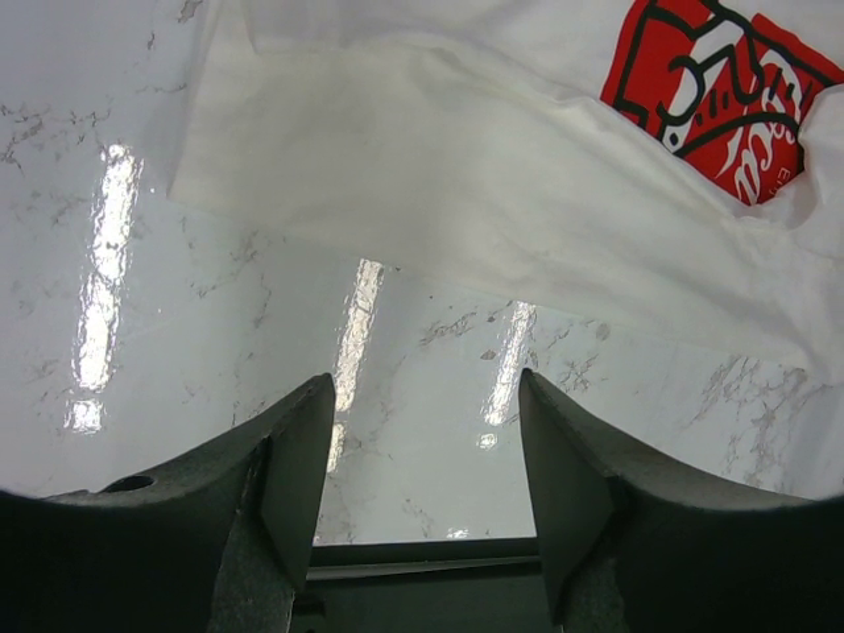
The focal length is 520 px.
- Sweeping sideways from the photo's centre, which direction gets you to the red graphic before you hit the edge, left or right? Answer in JSON.
- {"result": "right"}
- If the arm jogs its gripper a bit to the left in the camera image, does that move it toward or away from the red graphic? Answer in JSON.
- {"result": "away from"}
